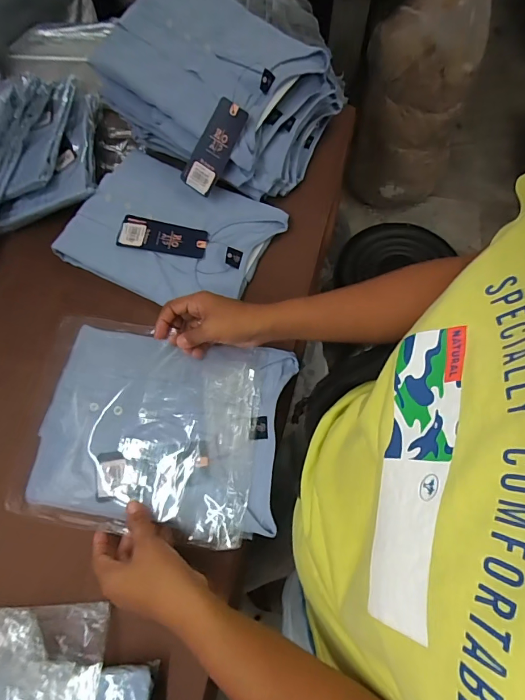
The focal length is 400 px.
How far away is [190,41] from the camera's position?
556 mm

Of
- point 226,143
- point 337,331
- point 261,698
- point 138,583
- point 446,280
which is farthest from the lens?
point 226,143

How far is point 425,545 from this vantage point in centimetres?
17.2

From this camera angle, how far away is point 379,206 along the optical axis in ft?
5.492

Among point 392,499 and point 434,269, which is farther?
point 434,269

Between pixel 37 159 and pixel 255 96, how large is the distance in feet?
1.093

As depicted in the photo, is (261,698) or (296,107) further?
(296,107)

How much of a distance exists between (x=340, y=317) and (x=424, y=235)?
0.756m

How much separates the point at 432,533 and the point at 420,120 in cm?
147.0

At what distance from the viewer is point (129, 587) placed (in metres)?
0.326

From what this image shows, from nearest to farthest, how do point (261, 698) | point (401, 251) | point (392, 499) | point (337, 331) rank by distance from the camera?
point (392, 499), point (261, 698), point (337, 331), point (401, 251)

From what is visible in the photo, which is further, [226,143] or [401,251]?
[401,251]

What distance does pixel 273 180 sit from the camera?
1.915ft

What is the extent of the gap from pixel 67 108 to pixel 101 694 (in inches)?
30.41

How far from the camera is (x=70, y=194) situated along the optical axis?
56.9 cm

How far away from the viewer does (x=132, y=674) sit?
1.180 feet

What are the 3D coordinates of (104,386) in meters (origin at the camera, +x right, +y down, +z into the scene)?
(-0.183, 0.042, 0.457)

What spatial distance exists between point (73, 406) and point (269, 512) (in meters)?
0.247

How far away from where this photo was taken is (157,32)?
0.554 metres

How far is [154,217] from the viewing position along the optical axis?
57.2 cm

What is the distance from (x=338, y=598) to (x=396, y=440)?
0.407 feet

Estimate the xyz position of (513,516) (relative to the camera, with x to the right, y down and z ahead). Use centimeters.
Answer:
(9.6, 6.4, 15.1)

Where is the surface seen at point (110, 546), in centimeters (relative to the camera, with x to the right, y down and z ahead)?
(-15.2, 19.6, 39.5)
